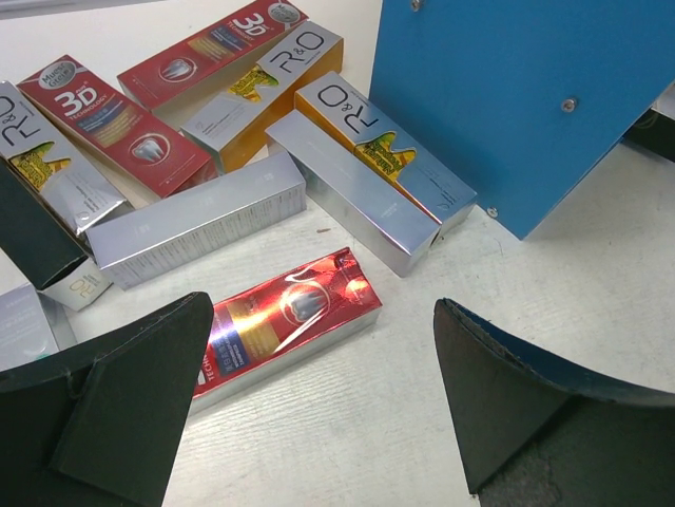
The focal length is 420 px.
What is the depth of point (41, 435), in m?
0.065
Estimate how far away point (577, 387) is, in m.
0.073
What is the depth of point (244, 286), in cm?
34.1
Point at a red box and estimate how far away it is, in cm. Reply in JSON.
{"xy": [92, 111], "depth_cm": 36.5}
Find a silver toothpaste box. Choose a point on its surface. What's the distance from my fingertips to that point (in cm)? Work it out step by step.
Where the fingertips would meet: at (321, 306), depth: about 14.9 cm
Silver toothpaste box: at (162, 237), depth: about 30.9 cm
Ahead = object depth - fingertip depth = 30.9 - 14.9 = 16.0 cm
Right of the fingertips: about -12.4 cm
Down from the fingertips: about -3.3 cm
Distance = sqrt(ahead^2 + right^2 + down^2) = sqrt(16.0^2 + (-12.4)^2 + (-3.3)^2) = 20.5 cm
